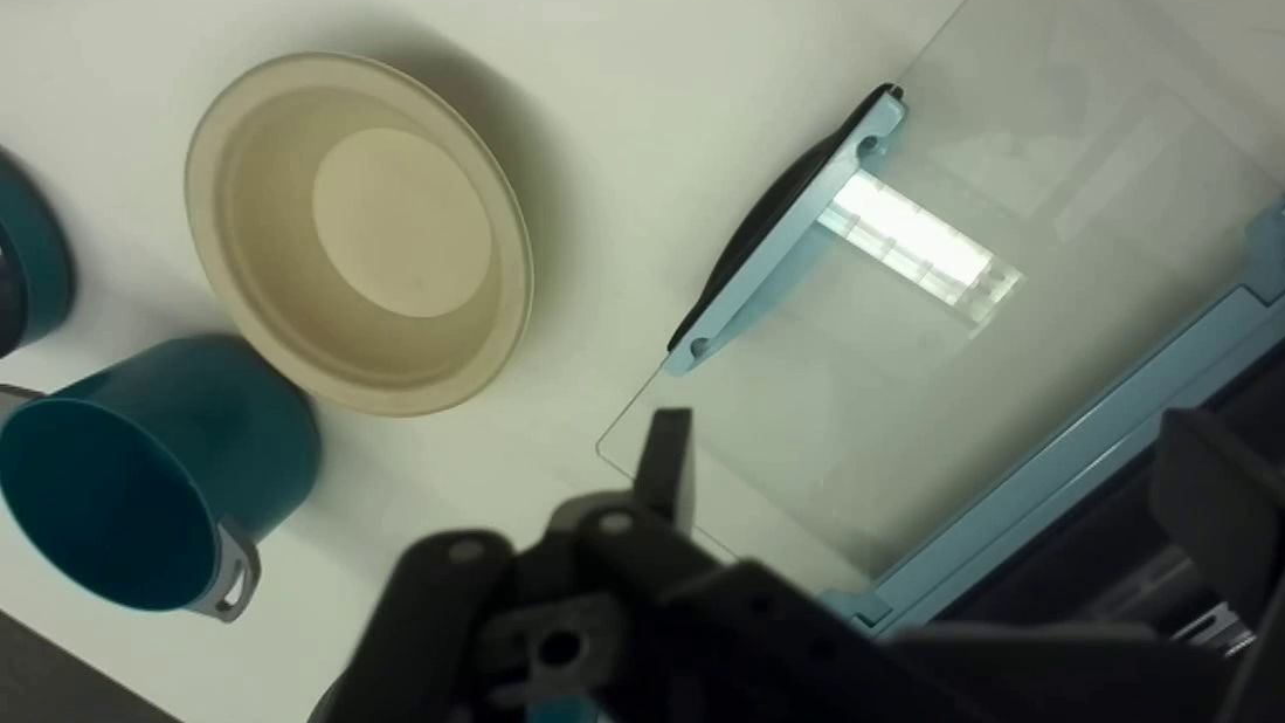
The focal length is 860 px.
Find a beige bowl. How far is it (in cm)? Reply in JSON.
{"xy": [360, 240], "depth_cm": 40.2}
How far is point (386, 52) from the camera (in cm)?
36.4
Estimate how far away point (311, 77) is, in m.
0.335
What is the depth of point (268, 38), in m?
0.373
